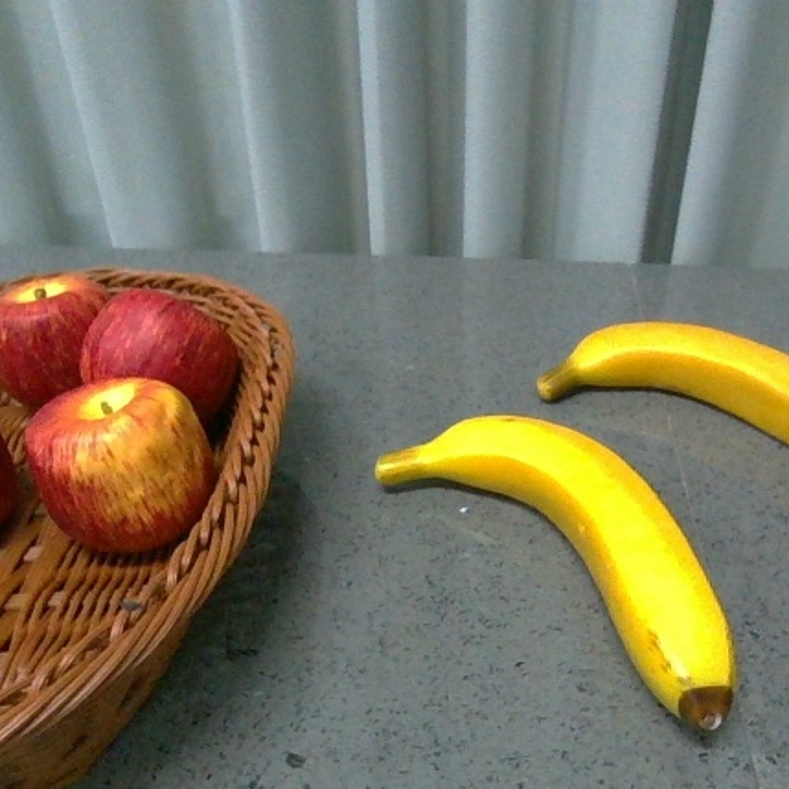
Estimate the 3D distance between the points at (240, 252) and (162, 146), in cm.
10.8
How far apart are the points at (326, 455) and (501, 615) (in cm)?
14.2
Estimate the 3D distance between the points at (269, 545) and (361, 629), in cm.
6.8
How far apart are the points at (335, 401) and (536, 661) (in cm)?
21.6
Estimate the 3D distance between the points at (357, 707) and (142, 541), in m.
0.113
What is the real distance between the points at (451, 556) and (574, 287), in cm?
32.5
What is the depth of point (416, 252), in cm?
65.0
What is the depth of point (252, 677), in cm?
27.3
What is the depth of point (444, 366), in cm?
47.0
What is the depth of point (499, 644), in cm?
28.3
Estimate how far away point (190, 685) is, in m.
0.270
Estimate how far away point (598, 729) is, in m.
0.252
